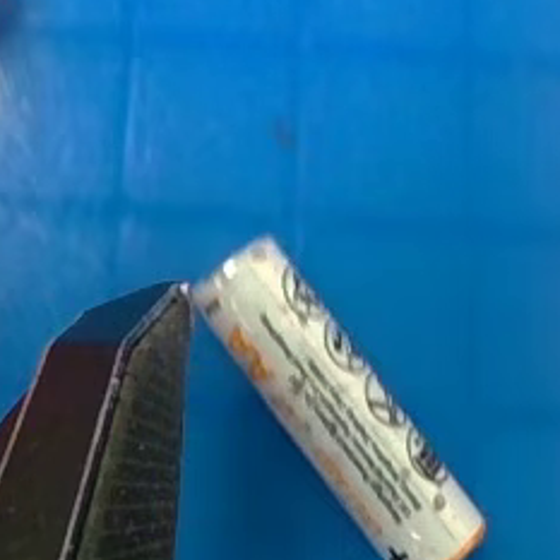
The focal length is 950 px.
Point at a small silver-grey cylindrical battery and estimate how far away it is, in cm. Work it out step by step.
Location: (340, 412)
Endpoints: (298, 446), (381, 383)
Size in pixels = sqrt((381 - 298)^2 + (446 - 383)^2) = 104 px
True size ≈ 1.3 cm
Distance = focal length * true size / size in pixels = 950 * 1.3 / 104 = 11.9 cm
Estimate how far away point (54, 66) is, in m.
0.134
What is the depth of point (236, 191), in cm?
13.4
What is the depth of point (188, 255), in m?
0.131
